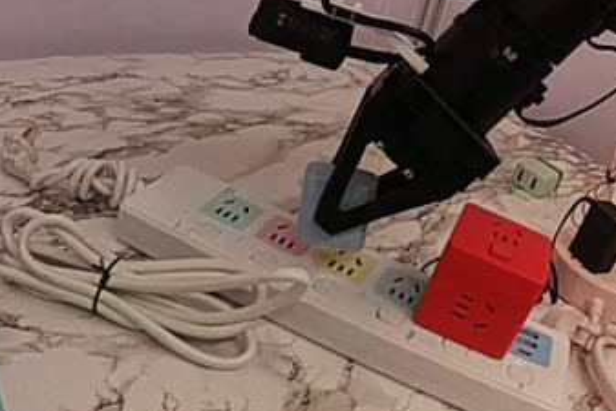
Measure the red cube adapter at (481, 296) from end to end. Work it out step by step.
True size ≈ 8.1 cm
Opposite edges: (457, 345), (518, 224)
Size in pixels = √((518 - 457)² + (345 - 224)²) = 136 px
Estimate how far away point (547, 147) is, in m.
0.79
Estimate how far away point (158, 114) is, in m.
0.58
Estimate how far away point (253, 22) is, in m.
0.32
